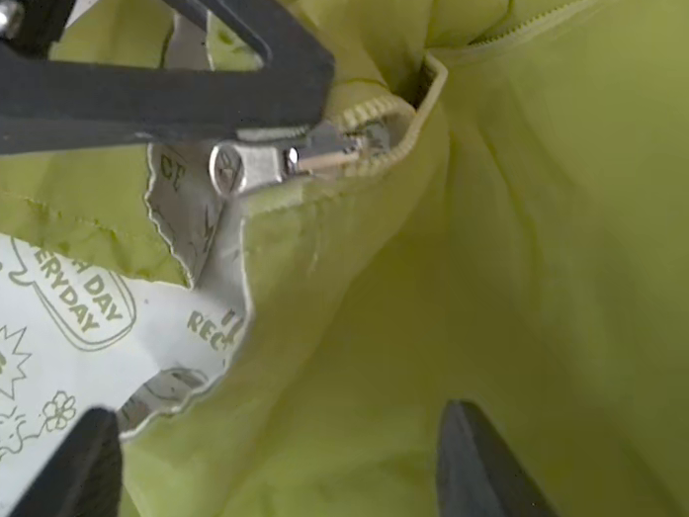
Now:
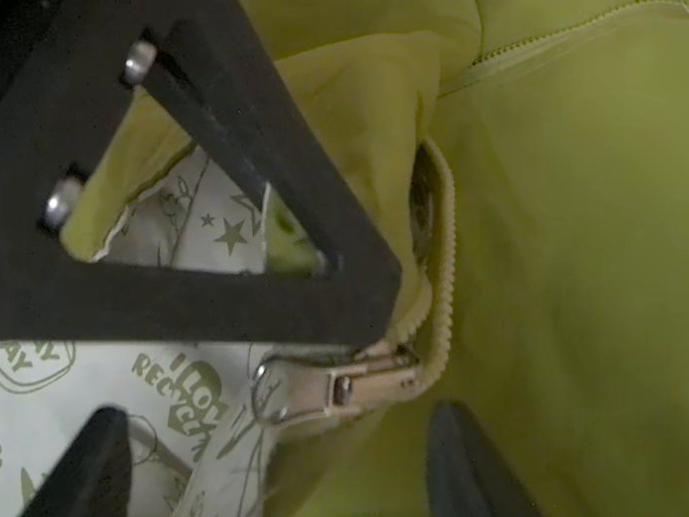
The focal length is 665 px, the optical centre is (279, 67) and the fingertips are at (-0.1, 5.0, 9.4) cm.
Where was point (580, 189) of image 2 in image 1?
[614, 145]
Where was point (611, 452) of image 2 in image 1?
[652, 395]
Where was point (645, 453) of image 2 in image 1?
[686, 394]
